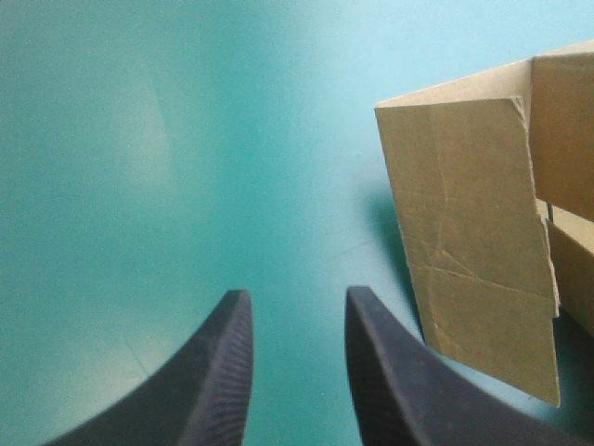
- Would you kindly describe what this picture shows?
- Two dark, blurry gripper fingers reach in from the bottom edge above a teal surface, with part of an open brown cardboard box on the right.
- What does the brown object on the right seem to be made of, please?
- Cardboard
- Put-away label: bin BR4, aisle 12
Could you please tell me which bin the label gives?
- BR4
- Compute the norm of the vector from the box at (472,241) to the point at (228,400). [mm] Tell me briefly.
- I get 199 mm.
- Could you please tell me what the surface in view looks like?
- A smooth teal surface
